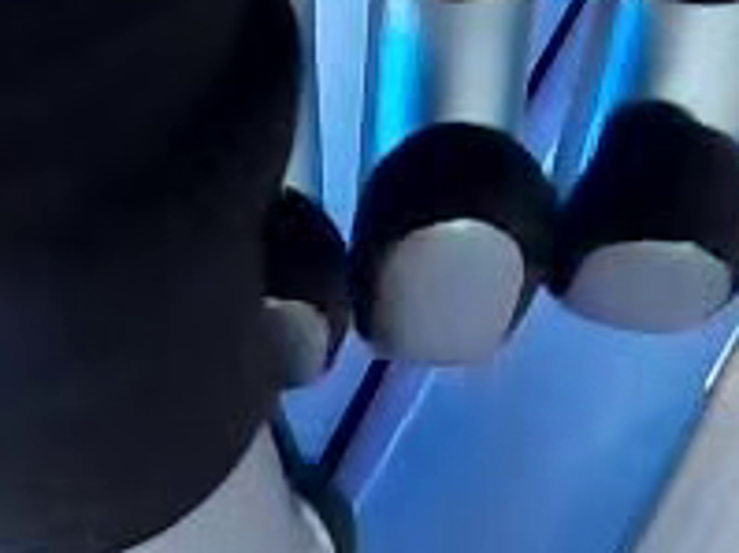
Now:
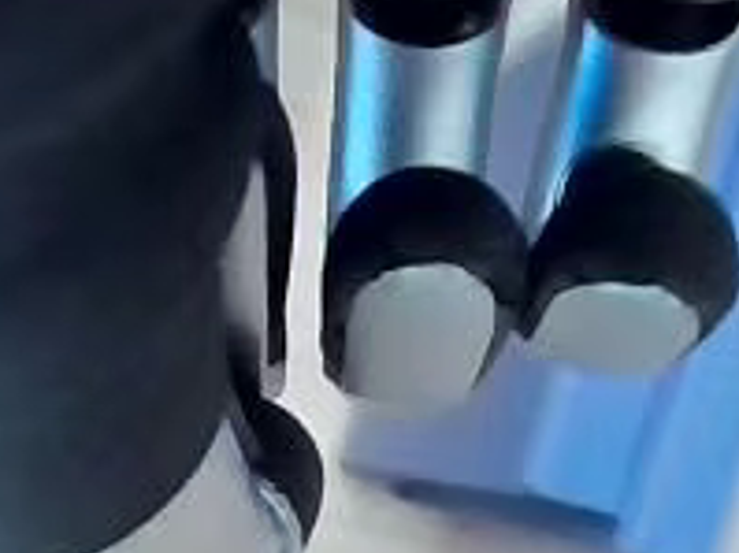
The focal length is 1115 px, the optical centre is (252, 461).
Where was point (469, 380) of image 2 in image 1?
moved
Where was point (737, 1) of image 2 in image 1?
on the gripper
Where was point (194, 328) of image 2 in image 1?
on the gripper
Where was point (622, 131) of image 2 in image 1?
on the gripper
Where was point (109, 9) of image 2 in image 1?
on the gripper
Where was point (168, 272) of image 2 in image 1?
on the gripper
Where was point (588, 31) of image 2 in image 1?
on the gripper
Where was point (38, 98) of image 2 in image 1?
on the gripper
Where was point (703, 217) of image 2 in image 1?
on the gripper
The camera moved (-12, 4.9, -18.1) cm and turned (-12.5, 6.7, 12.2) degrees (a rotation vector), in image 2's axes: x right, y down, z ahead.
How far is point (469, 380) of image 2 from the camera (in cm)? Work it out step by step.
Match in image 1: it moved, so can't triangulate
Depth: about 12.4 cm
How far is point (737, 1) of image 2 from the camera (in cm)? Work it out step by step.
Match in image 1: it moves with the camera, so can't triangulate
Depth: about 11.0 cm
